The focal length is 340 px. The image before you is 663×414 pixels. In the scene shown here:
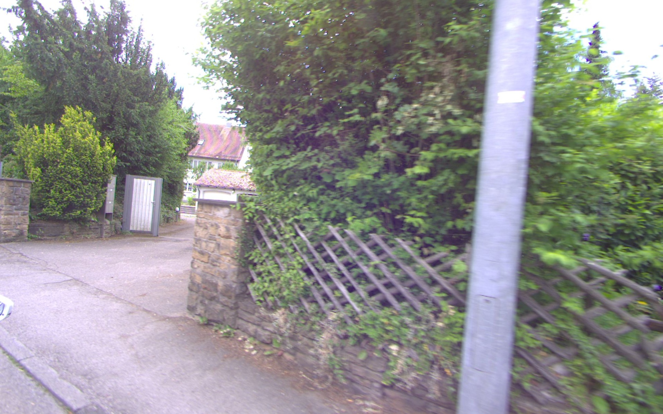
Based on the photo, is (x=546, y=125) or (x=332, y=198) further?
(x=332, y=198)

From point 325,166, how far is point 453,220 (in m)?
1.22

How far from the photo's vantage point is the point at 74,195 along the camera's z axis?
26.5ft

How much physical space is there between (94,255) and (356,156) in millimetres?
6360

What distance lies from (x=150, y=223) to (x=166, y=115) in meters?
4.70

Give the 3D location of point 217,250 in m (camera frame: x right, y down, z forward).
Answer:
(-1.23, 0.35, 3.63)

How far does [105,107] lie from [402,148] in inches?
385

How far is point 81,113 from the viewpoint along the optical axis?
9176 millimetres

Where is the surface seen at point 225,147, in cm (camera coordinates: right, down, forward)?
(-1443, -885, 4580)

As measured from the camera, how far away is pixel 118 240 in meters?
9.09

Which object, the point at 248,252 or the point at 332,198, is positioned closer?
the point at 332,198

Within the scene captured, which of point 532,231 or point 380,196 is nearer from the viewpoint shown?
point 532,231

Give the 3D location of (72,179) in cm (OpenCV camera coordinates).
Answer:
(-612, -82, 801)

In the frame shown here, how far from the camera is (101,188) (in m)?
9.08

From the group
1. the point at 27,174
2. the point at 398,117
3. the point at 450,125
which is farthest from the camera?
the point at 27,174

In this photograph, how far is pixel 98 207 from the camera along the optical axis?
8.65 meters

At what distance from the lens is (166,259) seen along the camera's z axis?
7.33m

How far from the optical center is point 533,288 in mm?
2168

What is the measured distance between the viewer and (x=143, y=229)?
10.5 m

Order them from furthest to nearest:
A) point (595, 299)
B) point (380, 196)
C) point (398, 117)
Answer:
point (380, 196) → point (398, 117) → point (595, 299)

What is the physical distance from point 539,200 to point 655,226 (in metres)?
3.03

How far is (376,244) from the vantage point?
2617 millimetres

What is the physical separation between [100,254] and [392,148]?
6995 mm
